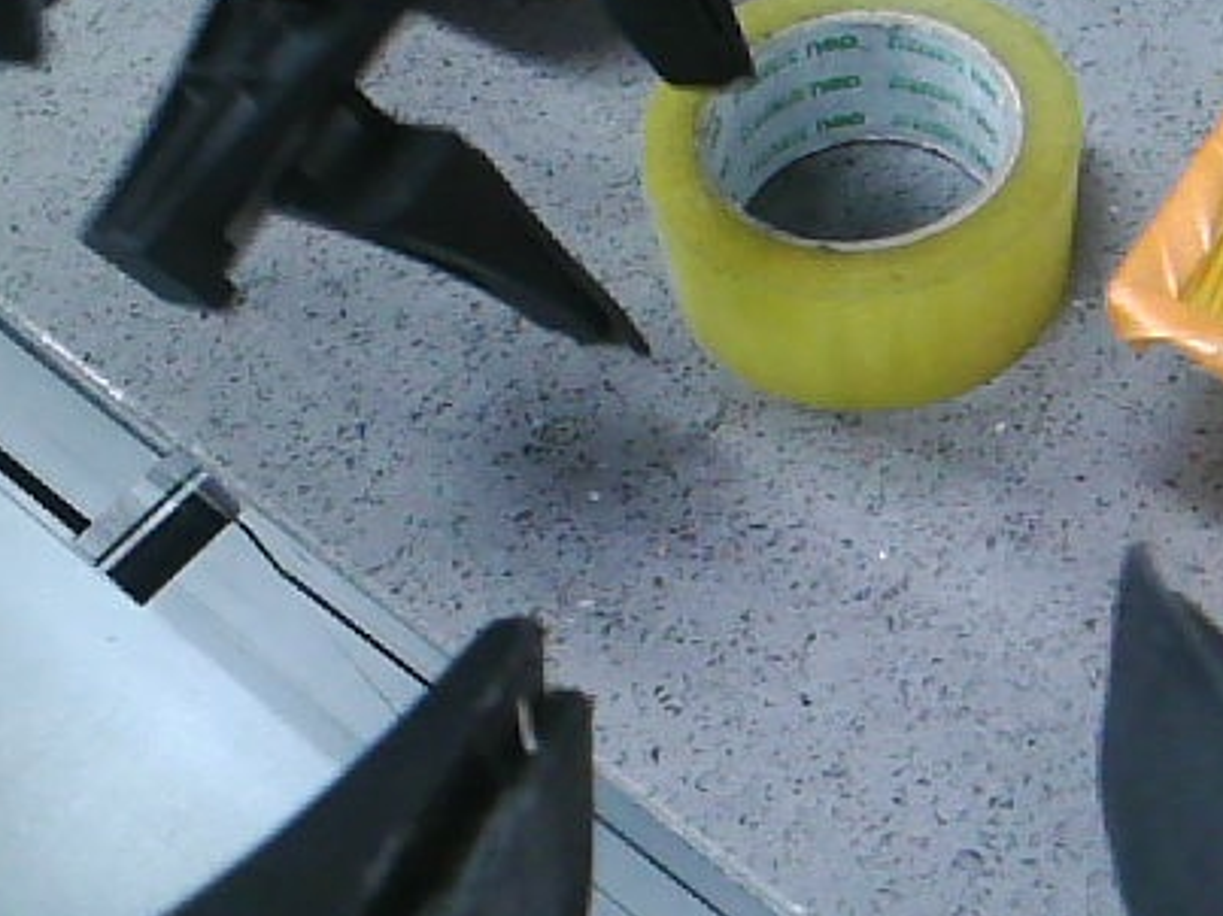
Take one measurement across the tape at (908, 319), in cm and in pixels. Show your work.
Physical span ≈ 10.3 cm
Edge pixels: (647, 192), (1075, 192)
Span in the image = 1075 − 647 = 428 px
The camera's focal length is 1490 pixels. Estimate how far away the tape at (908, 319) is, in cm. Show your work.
Distance from the camera = focal length × physical span / span in the image = 1490 × 10.3 / 428 = 35.9 cm
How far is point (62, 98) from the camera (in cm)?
47.2
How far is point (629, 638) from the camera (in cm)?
34.6
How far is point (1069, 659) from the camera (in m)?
0.33
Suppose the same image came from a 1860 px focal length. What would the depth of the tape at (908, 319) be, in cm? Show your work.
Distance from the camera = focal length × physical span / span in the image = 1860 × 10.3 / 428 = 44.8 cm
